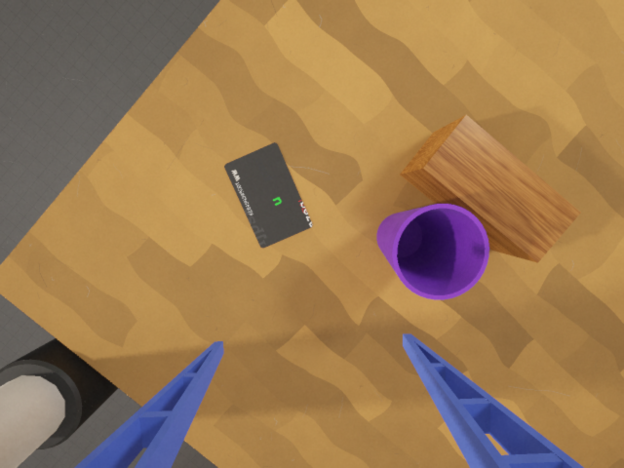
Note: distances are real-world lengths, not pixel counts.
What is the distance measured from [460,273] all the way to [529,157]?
0.158m

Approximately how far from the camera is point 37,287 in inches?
12.54

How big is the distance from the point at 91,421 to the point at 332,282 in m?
1.387

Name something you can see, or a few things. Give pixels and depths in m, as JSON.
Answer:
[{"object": "cup", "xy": [435, 250], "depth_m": 0.287}, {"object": "card", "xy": [268, 195], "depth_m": 0.312}, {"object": "block", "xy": [490, 189], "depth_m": 0.252}]

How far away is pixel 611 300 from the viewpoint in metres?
0.329

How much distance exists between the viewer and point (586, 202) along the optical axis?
31.8 centimetres

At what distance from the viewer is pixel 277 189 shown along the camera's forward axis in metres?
0.312

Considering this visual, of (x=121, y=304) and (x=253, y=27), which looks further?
(x=121, y=304)

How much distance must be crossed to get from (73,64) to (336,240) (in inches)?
49.42

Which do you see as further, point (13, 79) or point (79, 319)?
point (13, 79)

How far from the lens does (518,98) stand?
1.009 feet

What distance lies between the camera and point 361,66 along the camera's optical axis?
302 millimetres

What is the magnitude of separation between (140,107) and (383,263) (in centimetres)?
26.7

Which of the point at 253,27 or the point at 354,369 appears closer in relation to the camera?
the point at 253,27

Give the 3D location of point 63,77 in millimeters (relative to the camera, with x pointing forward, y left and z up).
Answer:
(1101, 819, 517)

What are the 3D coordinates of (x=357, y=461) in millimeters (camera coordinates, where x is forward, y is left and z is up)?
(342, -47, -234)

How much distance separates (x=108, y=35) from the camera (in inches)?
42.89

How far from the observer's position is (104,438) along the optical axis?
1.233m
